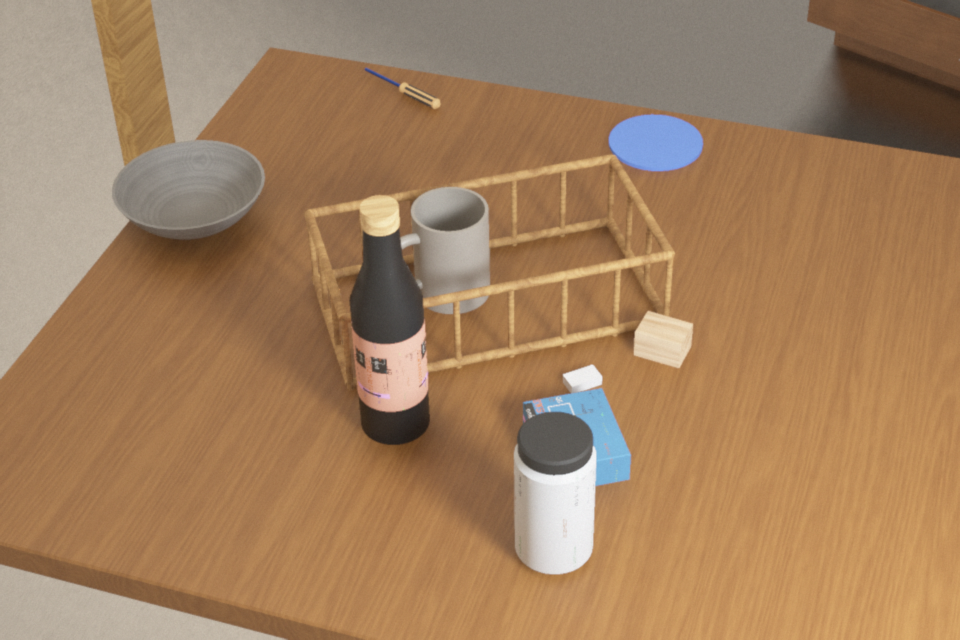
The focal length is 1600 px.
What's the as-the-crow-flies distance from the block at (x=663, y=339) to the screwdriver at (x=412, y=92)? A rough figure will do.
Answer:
0.5 m
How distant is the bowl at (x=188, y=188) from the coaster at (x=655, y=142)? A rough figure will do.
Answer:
0.5 m
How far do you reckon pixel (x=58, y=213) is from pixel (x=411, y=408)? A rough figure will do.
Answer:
2.0 m
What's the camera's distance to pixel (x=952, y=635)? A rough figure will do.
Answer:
1.2 m
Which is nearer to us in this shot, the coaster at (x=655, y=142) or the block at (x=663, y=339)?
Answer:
the block
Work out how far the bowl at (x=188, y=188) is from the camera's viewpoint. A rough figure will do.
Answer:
1.6 m
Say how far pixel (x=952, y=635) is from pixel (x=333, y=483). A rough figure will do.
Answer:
0.5 m
